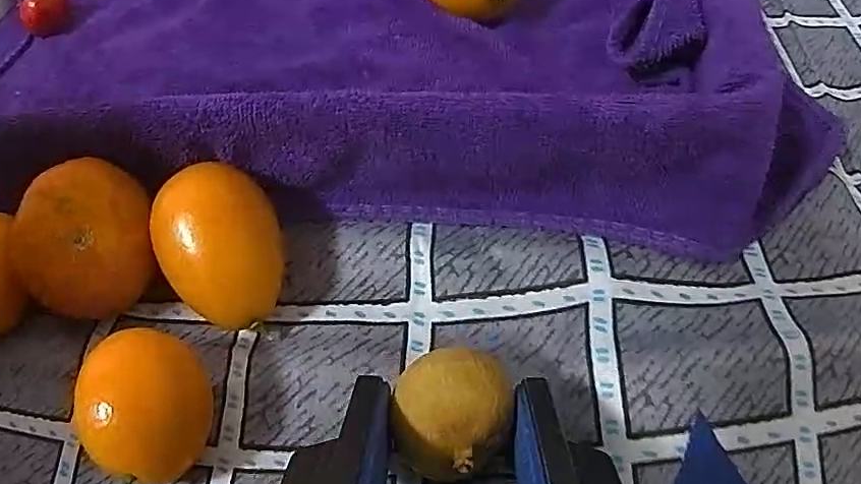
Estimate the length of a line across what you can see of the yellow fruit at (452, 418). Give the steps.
Actual size ≈ 2.6 cm
Opposite edges: (452, 347), (452, 482)
Size in the image = 482 - 347 = 135 px
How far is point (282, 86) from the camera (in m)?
0.191
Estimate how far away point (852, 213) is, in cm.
14.7
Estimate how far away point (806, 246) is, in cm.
14.3
